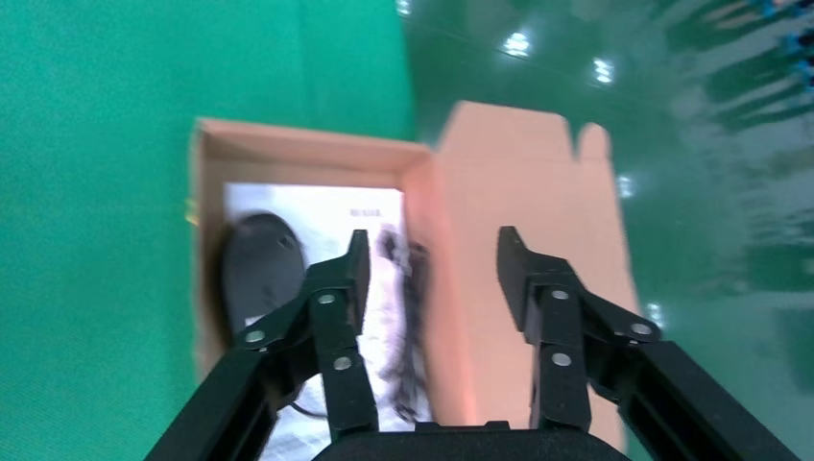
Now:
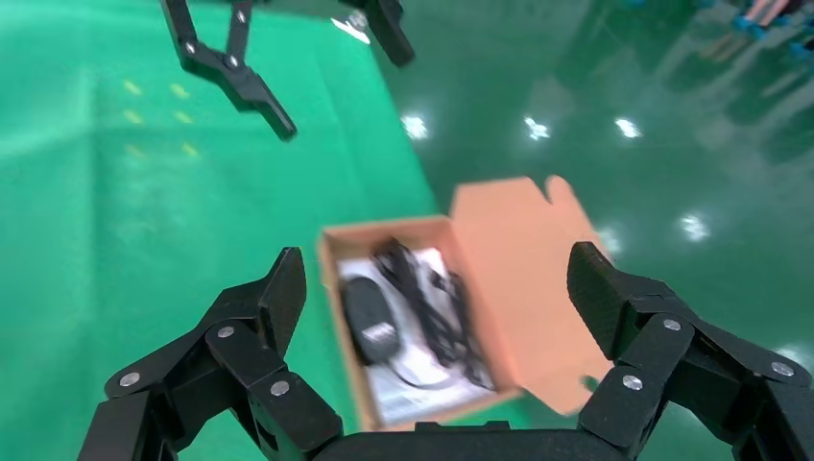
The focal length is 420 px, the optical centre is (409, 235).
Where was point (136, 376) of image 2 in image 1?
on the gripper
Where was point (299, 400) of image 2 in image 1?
on the gripper
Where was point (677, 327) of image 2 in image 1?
on the gripper
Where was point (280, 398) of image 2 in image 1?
on the gripper
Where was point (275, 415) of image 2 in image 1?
on the gripper
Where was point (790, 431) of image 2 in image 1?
on the gripper
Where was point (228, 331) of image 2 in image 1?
on the gripper
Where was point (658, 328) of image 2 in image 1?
on the gripper
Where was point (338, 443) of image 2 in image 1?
on the gripper
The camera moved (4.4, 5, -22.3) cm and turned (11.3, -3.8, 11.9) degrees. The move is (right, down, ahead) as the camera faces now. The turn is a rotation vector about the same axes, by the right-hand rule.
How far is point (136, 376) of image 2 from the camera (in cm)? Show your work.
Match in image 1: it moves with the camera, so can't triangulate
Depth ≈ 8.8 cm
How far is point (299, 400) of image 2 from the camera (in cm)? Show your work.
Match in image 1: it moves with the camera, so can't triangulate
Depth ≈ 7.9 cm
